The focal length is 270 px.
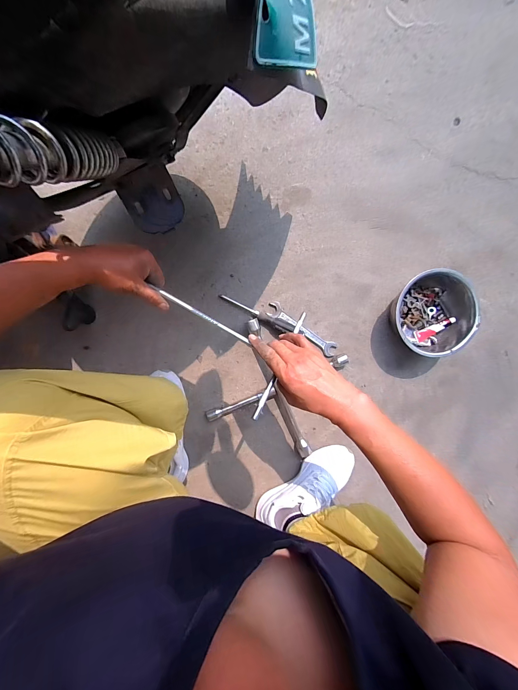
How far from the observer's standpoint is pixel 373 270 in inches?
24.02

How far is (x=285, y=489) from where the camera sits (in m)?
0.60

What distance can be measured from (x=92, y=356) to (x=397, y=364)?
702mm

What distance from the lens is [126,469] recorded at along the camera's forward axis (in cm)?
24.4

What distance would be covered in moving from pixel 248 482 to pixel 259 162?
729 millimetres

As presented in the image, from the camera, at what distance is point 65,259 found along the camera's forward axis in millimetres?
296

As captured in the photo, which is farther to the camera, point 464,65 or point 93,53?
point 464,65

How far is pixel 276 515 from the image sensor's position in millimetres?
564

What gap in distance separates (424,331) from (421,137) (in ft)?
1.41

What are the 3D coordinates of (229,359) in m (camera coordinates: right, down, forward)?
(-0.069, 0.034, 0.609)

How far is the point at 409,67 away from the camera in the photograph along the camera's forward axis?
22.73 inches

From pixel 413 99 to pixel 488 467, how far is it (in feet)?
2.88

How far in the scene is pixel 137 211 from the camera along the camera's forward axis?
0.39 m

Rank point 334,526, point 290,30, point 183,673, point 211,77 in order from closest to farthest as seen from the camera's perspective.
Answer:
point 183,673
point 290,30
point 211,77
point 334,526

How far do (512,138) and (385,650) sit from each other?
35.61 inches

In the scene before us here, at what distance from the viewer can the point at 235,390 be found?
61.6cm

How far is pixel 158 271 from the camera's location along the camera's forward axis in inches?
14.91

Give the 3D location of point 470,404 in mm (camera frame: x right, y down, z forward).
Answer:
(504, 142, 633)

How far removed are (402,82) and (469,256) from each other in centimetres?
41.1

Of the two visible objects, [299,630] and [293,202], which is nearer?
[299,630]

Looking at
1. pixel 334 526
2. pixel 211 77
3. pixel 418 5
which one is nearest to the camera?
pixel 211 77

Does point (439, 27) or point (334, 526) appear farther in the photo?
point (439, 27)

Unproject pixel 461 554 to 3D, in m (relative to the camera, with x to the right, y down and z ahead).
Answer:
(0.207, 0.214, 0.271)
